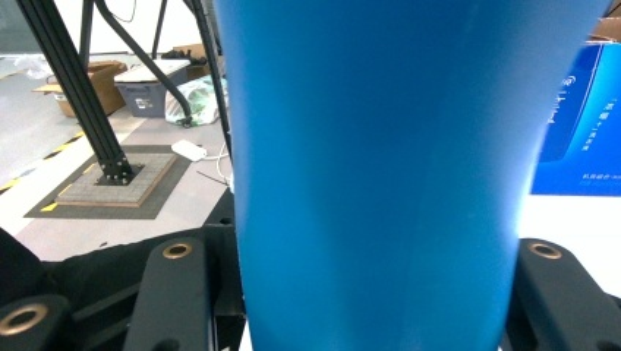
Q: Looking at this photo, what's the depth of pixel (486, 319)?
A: 6.1 cm.
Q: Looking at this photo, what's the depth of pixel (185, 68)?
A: 231.8 cm.
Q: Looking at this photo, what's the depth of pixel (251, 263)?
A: 6.4 cm.
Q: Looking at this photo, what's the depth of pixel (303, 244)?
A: 5.4 cm.
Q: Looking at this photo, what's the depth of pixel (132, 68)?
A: 243.8 cm.
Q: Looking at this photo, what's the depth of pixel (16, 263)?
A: 30.9 cm.
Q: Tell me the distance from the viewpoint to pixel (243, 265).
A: It's roughly 6.7 cm from the lens.
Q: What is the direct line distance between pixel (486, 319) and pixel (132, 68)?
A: Roughly 288.9 cm in a straight line.
